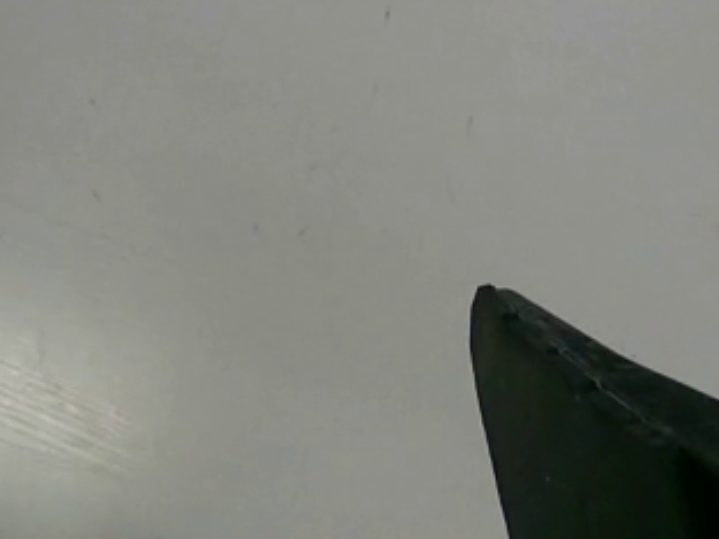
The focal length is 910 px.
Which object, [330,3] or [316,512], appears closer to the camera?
[316,512]

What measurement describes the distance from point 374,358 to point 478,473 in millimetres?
84

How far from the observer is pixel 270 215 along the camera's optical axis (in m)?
0.511

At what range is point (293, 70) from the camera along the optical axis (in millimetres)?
540

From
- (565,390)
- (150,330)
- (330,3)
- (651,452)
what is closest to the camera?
(651,452)

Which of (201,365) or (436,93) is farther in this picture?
(436,93)

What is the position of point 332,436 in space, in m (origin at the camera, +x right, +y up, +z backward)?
(-0.015, -0.088, -0.492)

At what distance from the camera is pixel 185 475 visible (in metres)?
0.461

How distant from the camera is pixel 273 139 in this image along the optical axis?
523 mm

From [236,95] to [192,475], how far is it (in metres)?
0.216

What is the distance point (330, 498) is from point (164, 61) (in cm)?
26.1

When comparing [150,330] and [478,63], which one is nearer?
[150,330]

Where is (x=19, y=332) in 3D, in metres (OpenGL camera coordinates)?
(-0.174, -0.033, -0.450)

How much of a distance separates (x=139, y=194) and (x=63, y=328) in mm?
84

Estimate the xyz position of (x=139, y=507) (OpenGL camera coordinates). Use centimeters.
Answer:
(-11.0, -11.8, -45.0)

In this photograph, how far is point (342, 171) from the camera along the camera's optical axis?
0.533 meters

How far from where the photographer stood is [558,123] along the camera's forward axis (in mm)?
592

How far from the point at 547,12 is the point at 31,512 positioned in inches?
17.53

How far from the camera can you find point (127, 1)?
515 mm

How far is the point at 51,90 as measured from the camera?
0.487 metres

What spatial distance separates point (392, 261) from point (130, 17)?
210 millimetres

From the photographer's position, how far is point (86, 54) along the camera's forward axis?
0.499 m

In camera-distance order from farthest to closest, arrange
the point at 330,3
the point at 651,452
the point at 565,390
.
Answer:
the point at 330,3
the point at 565,390
the point at 651,452
